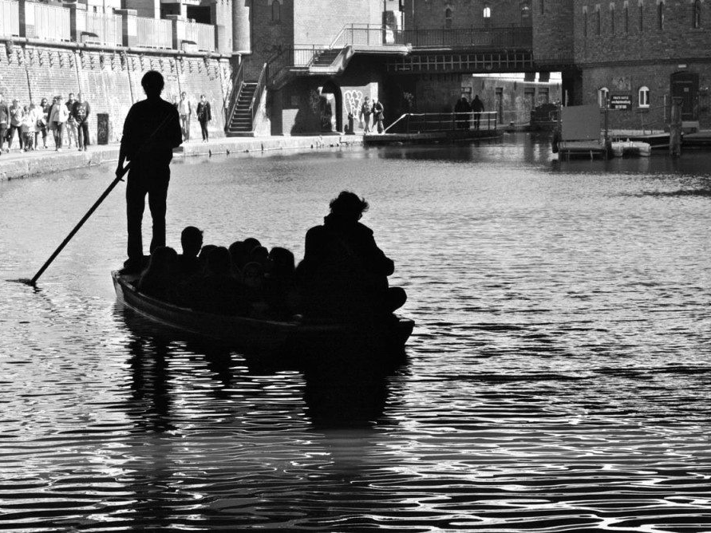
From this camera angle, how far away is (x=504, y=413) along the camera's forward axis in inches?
350

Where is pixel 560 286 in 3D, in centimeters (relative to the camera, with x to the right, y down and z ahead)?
(206, 20, 1507)

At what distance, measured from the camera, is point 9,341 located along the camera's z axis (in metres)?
11.9

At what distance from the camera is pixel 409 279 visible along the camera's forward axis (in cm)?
1581

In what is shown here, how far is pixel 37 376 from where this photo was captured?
10278 millimetres

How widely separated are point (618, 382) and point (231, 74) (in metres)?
62.9

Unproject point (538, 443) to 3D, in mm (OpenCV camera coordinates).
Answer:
(979, 947, 8052)

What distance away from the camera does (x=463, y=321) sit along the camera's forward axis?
12.8 metres

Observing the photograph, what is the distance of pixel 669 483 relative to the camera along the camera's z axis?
7.18m

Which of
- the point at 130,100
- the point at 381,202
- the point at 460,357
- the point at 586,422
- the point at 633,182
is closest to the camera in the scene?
the point at 586,422

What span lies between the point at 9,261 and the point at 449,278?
5.35 metres

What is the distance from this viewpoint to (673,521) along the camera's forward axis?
651 centimetres

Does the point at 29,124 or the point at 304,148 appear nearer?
the point at 29,124

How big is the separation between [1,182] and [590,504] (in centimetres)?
2841

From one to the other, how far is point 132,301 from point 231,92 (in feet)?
190

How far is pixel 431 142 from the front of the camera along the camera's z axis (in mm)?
68456

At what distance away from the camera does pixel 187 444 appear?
319 inches

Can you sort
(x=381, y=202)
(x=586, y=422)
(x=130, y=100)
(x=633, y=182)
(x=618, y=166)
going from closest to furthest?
1. (x=586, y=422)
2. (x=381, y=202)
3. (x=633, y=182)
4. (x=618, y=166)
5. (x=130, y=100)

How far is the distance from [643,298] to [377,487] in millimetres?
7464

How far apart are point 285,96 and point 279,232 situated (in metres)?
50.9

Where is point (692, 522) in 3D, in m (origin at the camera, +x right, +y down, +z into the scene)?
(1.46, 1.11, 6.50)

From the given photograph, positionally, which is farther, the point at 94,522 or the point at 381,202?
the point at 381,202

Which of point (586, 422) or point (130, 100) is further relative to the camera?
point (130, 100)
